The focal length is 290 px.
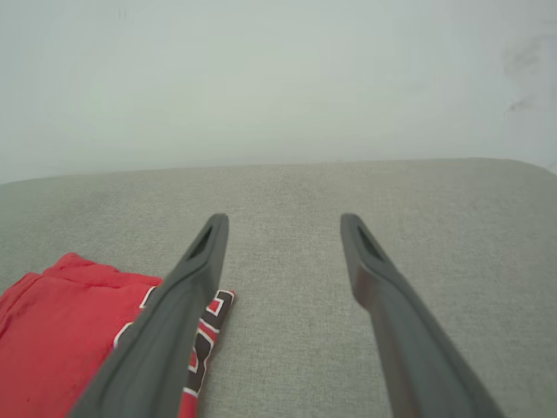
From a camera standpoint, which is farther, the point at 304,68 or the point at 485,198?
the point at 304,68

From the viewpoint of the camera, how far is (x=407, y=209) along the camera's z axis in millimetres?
344

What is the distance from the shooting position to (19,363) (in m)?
0.21

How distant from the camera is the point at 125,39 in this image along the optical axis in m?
0.56

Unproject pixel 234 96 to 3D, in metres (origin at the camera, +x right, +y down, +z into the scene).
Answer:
(-0.093, -0.238, 0.597)

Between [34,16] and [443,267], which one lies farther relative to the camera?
[34,16]

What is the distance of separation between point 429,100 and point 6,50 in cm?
92.4

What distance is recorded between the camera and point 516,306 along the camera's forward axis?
0.768ft

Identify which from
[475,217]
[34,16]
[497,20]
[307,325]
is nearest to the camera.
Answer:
[307,325]

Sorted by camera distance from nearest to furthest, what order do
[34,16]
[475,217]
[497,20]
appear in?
[475,217], [497,20], [34,16]

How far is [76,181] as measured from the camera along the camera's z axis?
1.788ft

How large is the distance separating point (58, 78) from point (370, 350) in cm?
81.5

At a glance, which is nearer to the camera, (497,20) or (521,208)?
(521,208)

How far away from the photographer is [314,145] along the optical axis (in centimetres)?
63.8

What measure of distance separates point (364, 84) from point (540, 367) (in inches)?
19.84

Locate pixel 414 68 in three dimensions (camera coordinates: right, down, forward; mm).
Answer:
(254, -263, 518)

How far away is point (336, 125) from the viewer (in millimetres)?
604

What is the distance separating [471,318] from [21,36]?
0.93 metres

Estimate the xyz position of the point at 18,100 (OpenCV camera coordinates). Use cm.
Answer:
(-64.5, -27.0, 67.7)

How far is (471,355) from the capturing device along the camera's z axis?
8.25 inches

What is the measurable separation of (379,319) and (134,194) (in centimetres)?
46.4

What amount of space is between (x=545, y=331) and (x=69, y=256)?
1.526 ft

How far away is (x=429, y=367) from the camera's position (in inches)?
2.23
